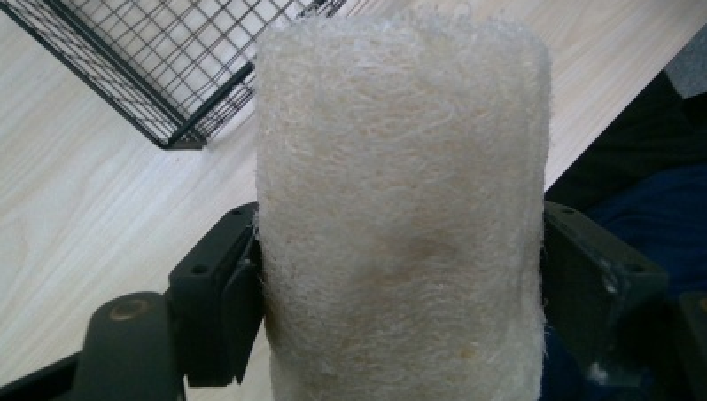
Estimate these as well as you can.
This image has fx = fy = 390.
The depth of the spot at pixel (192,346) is 2.7 in.
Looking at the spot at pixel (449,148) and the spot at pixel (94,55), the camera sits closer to the spot at pixel (449,148).
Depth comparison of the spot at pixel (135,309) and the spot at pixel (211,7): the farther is the spot at pixel (211,7).
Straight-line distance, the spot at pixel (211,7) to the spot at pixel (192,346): 9.4 in.
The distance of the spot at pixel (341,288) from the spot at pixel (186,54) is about 9.2 in.
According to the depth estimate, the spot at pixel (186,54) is 9.8 in from the camera.
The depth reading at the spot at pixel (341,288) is 2.8 in.
